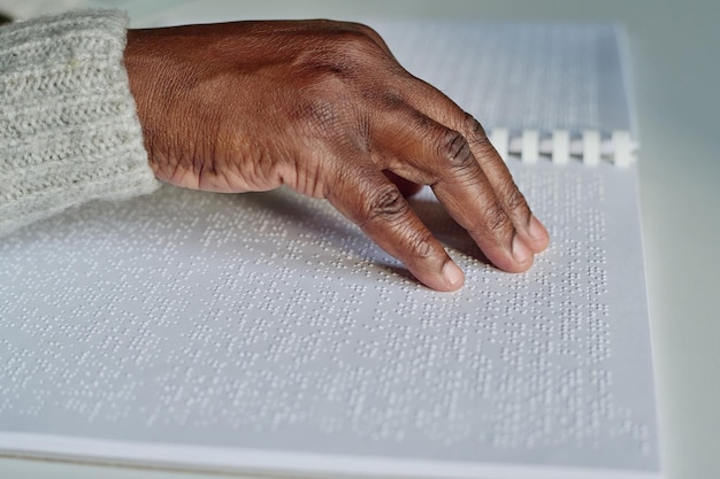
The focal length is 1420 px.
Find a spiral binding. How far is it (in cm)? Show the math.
Location: (566, 146)
Endpoints: (490, 141), (636, 149)
Apparent span = √((636 - 490)² + (149 - 141)²) = 146 px
Real span ≈ 7.0 cm
Depth = focal length × real span / apparent span = 1420 × 7.0 / 146 = 68.1 cm
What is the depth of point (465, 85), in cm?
76.0
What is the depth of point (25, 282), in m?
0.592
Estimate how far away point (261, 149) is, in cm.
57.6
